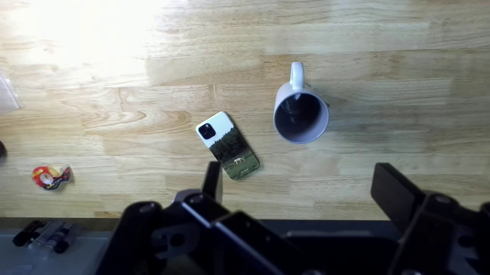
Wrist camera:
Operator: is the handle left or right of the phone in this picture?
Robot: right
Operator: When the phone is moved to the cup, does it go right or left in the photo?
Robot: right
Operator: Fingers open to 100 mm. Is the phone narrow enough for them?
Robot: Yes.
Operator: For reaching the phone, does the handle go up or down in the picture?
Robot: down
